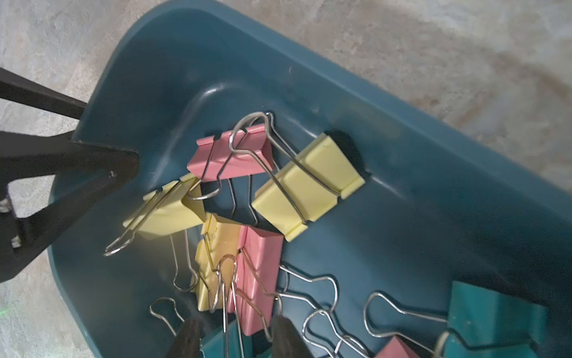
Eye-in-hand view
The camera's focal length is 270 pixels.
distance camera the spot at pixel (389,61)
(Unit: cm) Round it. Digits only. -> 16
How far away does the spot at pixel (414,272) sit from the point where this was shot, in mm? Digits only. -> 145
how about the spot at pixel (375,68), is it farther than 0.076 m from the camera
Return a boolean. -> true
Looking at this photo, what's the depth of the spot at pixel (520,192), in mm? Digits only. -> 82
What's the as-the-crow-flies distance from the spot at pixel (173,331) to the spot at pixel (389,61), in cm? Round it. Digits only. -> 19
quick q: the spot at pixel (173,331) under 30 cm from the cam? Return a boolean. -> true
